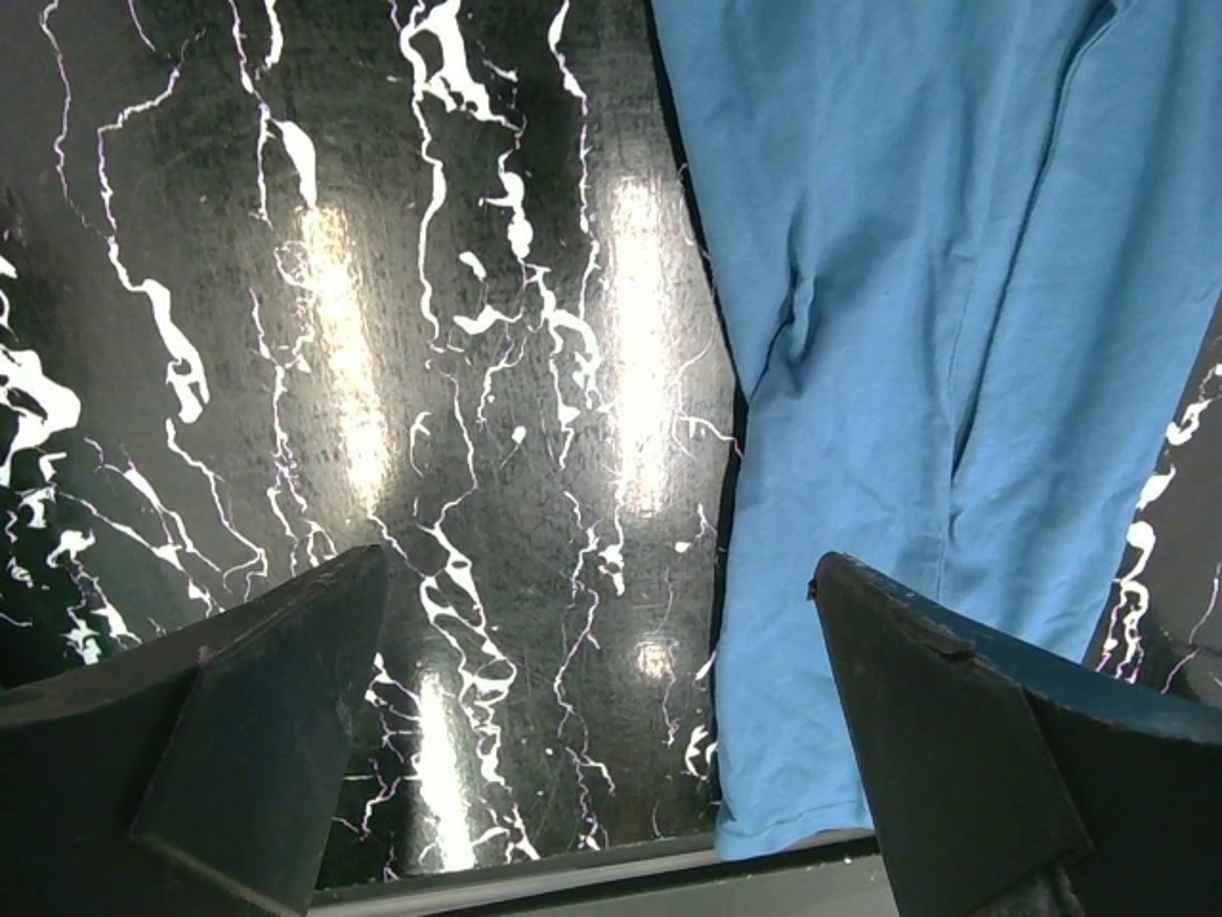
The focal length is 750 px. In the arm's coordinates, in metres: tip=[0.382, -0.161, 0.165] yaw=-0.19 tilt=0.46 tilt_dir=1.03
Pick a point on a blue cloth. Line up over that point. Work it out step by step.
Blue cloth: pixel (961, 195)
Where the gripper would land: (544, 351)
Gap right in the picture ≈ 0.149 m
Gap up in the picture ≈ 0.057 m
Picture right, in the arm's axes = (cos(yaw), sin(yaw)) = (cos(-0.19), sin(-0.19)) = (0.982, -0.189)
Picture up, in the arm's axes = (-sin(yaw), cos(yaw)) = (0.189, 0.982)
Move = gap right * picture right + gap up * picture up = 0.149 * (0.982, -0.189) + 0.057 * (0.189, 0.982) = (0.157, 0.028) m
Target = tip + move = (0.382, -0.161) + (0.157, 0.028) = (0.539, -0.133) m
Distance to move = sqrt(0.157^2 + 0.028^2) = 0.159 m
Lined up to begin with (within 0.02 m)? 0.159 >= 0.02, so no
